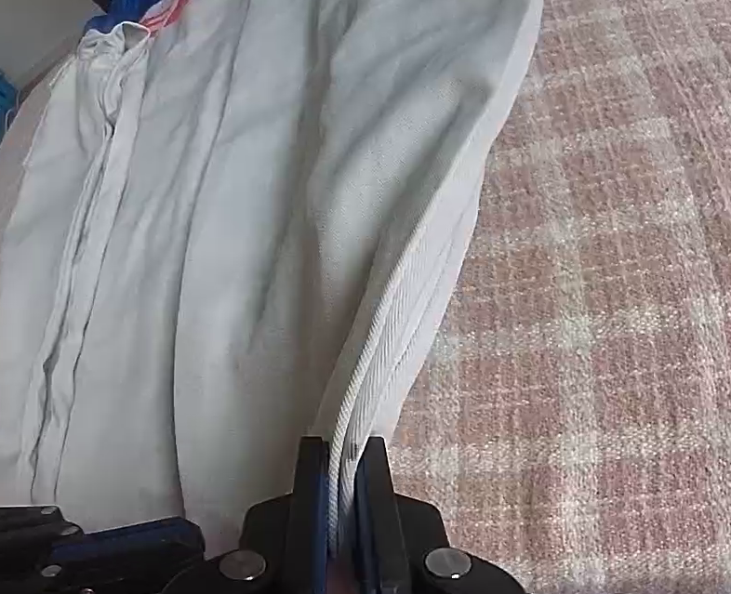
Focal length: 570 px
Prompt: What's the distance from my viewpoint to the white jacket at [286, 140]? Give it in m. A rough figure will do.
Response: About 0.30 meters from the camera.

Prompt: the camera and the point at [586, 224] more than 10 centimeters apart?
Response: Yes.

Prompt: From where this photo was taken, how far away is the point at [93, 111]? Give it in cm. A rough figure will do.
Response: Close to 43 centimeters.

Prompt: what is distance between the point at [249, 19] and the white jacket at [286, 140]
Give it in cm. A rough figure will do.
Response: 16 centimeters

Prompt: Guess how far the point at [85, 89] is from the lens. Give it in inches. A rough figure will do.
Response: 17 inches, roughly.

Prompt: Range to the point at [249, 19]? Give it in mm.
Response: It's 391 millimeters away.

